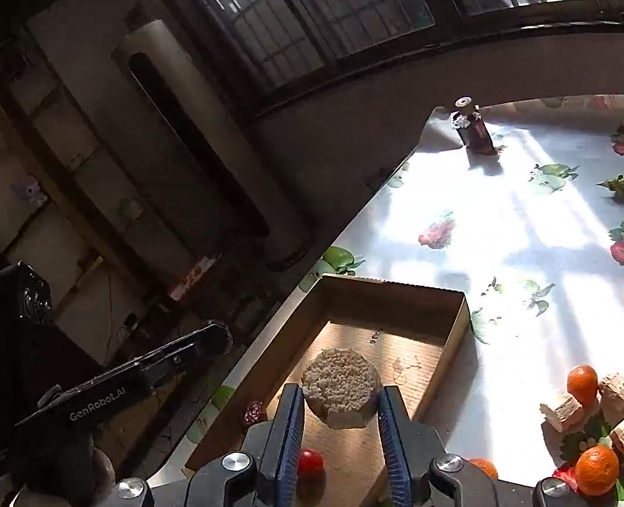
The spot at pixel <248, 284> and the spot at pixel <78, 167>: distance in feet? Round it. Answer: 4 ft
Please report the distance between the lens and the spot at pixel <78, 167>. (in feet) Round it. Answer: 5 ft
Find the depth of the spot at pixel <236, 6>. (in feet) Round it. Answer: 5 ft
whether the spot at pixel <168, 400> is farther from the viewer than the spot at pixel <406, 64> Answer: yep
Let me check the distance from the spot at pixel <488, 328> to the spot at pixel <335, 110>. (in feet) Round it. Answer: 5 ft
Where along the depth axis is the spot at pixel <488, 328>, counting from the camera in feet? Round it. Answer: 1 ft
